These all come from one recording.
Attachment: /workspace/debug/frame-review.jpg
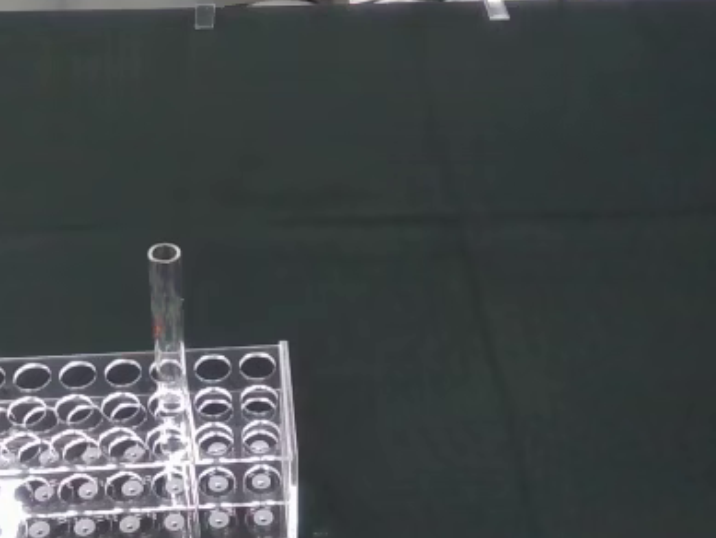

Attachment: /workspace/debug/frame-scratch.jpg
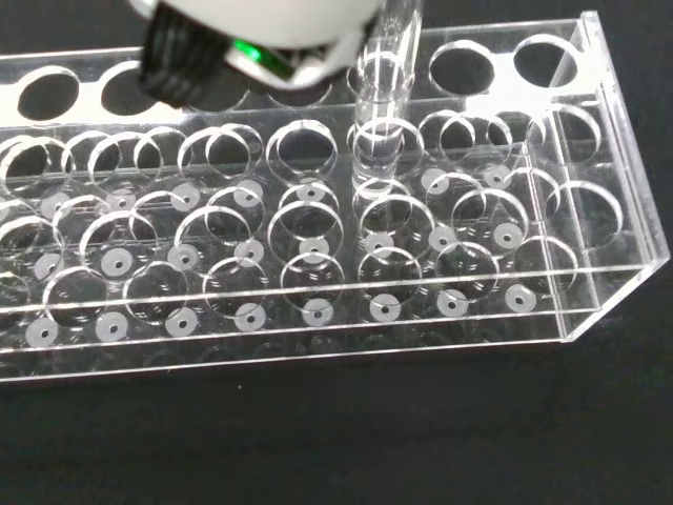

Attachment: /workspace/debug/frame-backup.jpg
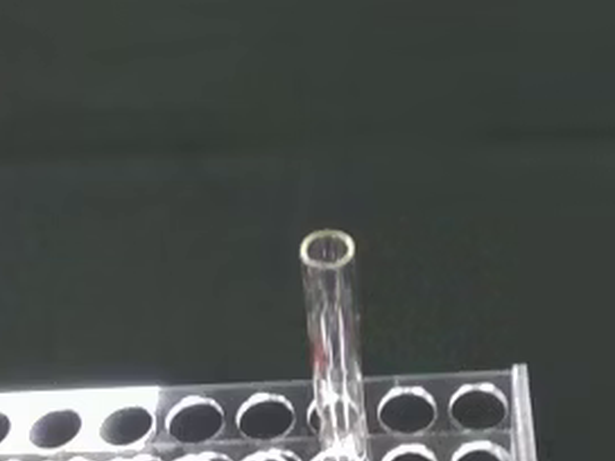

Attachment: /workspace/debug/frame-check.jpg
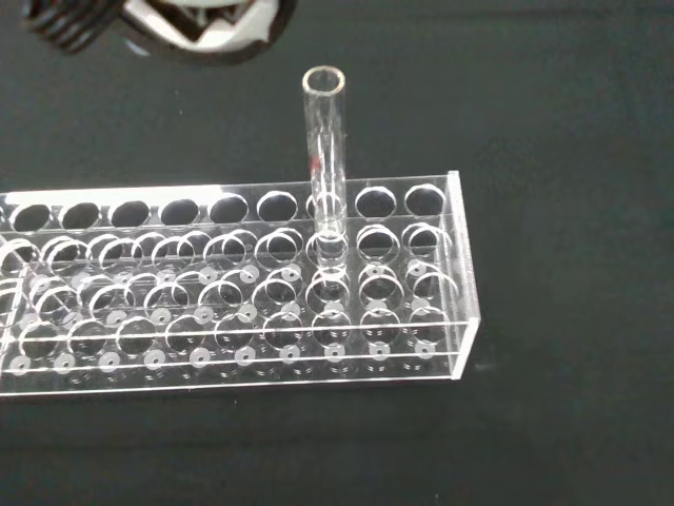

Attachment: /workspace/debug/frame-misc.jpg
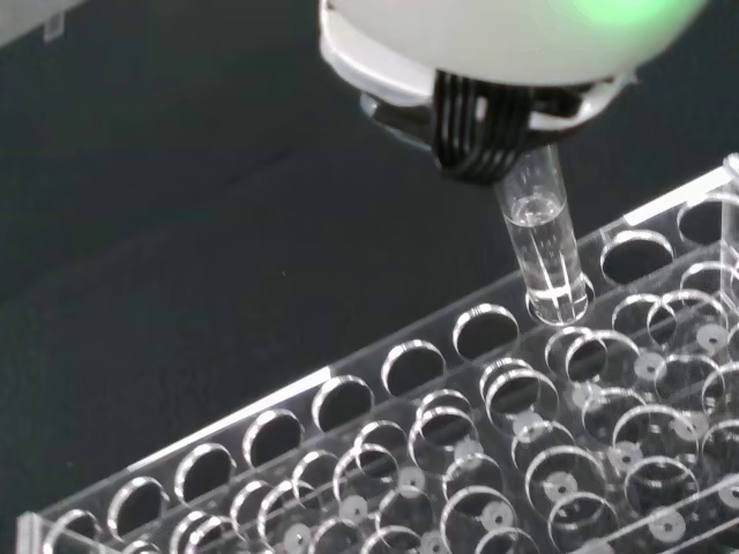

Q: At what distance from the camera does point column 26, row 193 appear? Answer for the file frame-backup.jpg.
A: About 65.5 centimeters from the camera.
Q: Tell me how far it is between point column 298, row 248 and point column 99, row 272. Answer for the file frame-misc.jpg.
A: roughly 12.8 centimeters
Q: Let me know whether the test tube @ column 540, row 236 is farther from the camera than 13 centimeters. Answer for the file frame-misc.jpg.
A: Yes.
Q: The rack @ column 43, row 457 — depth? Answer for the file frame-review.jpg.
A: That's 57.3 centimeters.
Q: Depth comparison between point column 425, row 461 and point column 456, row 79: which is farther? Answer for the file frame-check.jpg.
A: The farther one is point column 456, row 79.
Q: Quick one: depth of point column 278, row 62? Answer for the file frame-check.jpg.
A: Its depth is about 46.3 centimeters.
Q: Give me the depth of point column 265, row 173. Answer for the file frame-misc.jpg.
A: The depth is 40.4 centimeters.
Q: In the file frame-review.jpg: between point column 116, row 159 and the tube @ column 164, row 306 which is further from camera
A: Point column 116, row 159, by depth.
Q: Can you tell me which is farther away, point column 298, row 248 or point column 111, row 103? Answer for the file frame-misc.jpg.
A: Farther: point column 111, row 103
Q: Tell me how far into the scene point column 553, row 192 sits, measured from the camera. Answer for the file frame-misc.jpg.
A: Its depth is about 17.1 centimeters.
